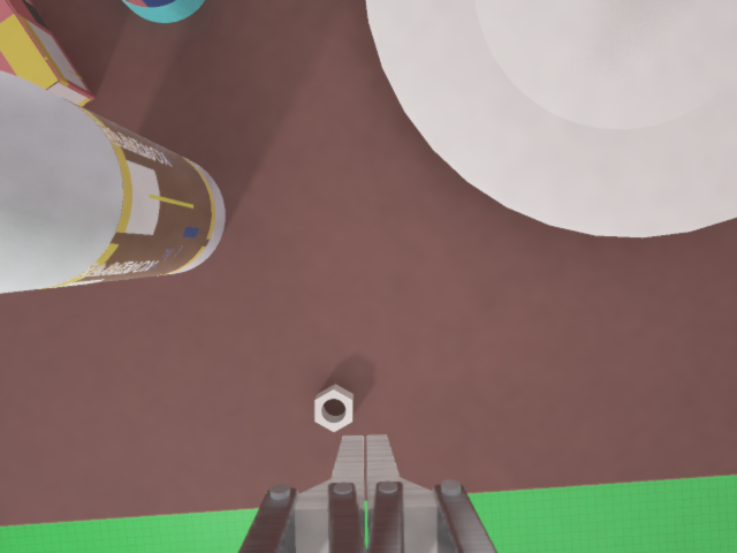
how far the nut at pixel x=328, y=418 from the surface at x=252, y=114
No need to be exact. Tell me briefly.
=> My estimate is 162 mm.
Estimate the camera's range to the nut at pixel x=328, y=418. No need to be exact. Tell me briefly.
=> About 240 mm.
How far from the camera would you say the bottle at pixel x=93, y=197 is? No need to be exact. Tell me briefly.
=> Maybe 129 mm.
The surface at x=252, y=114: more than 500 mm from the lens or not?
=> no
